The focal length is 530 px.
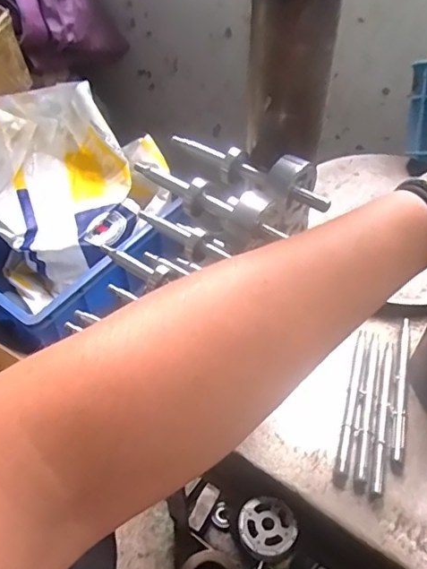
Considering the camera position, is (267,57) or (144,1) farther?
(144,1)

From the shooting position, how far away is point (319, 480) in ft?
1.533

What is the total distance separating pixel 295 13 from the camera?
14.20 inches

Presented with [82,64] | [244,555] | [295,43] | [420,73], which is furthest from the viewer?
[82,64]

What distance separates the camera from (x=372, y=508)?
449 mm

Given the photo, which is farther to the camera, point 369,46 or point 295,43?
point 369,46

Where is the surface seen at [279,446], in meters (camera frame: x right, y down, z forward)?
(0.062, 0.152, 0.488)

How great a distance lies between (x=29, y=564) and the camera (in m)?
0.208

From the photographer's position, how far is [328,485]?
18.29 inches

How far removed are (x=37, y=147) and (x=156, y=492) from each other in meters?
0.870

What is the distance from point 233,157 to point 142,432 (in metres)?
0.296

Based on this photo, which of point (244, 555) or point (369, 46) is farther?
point (369, 46)

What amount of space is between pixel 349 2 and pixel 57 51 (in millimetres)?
566

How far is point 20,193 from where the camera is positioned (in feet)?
3.212

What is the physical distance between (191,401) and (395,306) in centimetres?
40.8

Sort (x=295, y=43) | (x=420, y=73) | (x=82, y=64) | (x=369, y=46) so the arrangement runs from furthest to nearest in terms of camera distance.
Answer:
(x=82, y=64)
(x=369, y=46)
(x=420, y=73)
(x=295, y=43)

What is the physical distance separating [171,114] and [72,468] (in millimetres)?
1260

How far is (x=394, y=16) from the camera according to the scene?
93.8cm

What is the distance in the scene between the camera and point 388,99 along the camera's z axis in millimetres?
1026

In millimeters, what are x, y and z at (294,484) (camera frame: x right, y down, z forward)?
(73, 179, 466)

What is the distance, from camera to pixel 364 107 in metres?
1.055

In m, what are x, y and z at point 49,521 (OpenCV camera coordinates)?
(-0.067, 0.098, 0.212)

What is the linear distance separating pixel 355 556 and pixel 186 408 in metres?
0.686
